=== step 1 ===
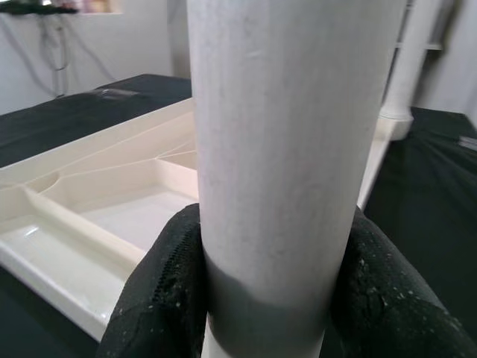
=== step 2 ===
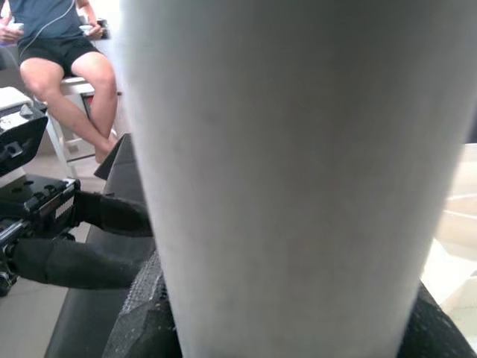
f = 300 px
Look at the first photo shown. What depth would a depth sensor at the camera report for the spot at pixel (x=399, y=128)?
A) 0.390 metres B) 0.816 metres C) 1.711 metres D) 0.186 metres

A

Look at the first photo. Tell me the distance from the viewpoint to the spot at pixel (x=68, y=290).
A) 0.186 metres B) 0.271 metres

A

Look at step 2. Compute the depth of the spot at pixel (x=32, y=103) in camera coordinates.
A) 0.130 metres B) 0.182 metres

B

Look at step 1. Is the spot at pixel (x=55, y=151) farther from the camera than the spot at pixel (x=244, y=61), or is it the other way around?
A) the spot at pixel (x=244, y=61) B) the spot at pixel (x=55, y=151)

B

